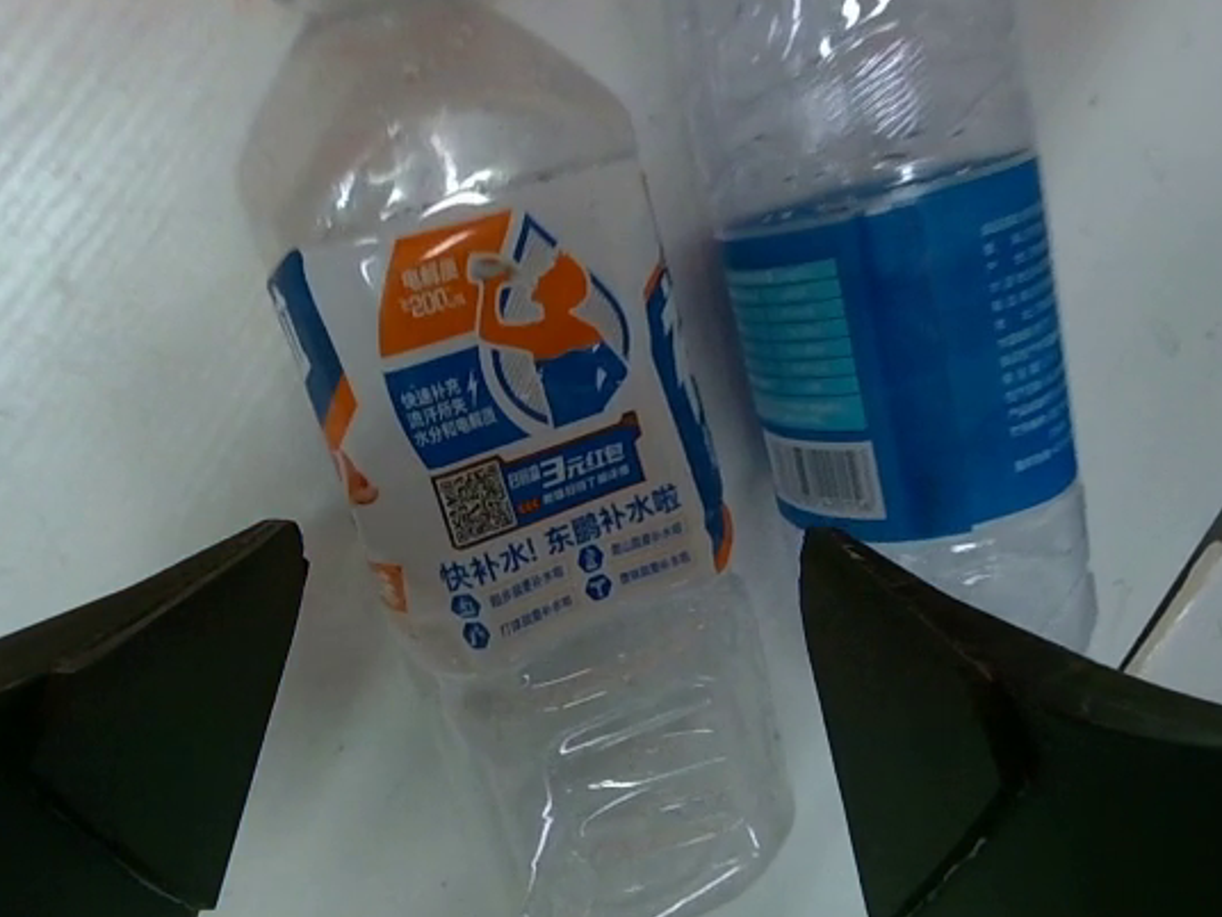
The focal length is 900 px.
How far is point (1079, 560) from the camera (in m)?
0.181
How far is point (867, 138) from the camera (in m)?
0.158
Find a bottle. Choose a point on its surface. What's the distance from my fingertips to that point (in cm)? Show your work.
Where the fingertips would meet: pixel (545, 545), depth ≈ 14.9 cm
Bottle: pixel (445, 185), depth ≈ 12.8 cm
Forward = object depth - fingertip depth = 12.8 - 14.9 = -2.1 cm
Right of the fingertips ≈ -1.4 cm
Down from the fingertips ≈ -5.4 cm
Distance = √(forward² + right² + down²) = √((-2.1)² + (-1.4)² + (-5.4)²) = 6.0 cm
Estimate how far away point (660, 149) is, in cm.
19.9
